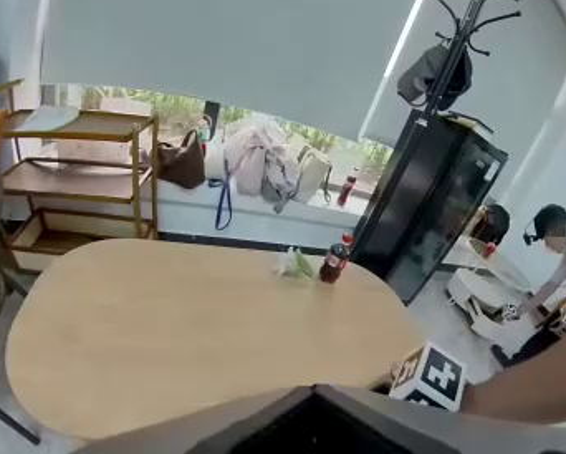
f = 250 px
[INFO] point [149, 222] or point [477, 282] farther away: Point [477, 282]
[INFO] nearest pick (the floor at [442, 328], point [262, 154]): Point [262, 154]
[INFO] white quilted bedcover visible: False
